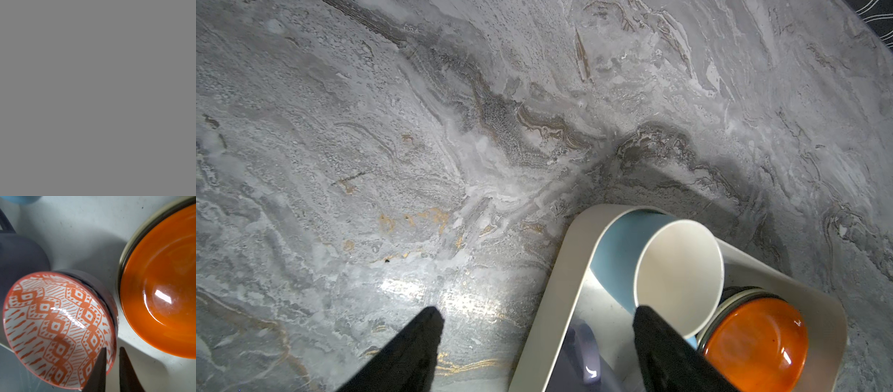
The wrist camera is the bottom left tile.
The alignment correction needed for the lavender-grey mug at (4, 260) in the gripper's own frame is 107 millimetres to the left and 64 millimetres up.
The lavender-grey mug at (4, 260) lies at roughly 109 millimetres from the camera.
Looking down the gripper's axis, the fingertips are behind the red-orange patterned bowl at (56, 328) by 48 millimetres.
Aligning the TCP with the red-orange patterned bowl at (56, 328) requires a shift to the left.
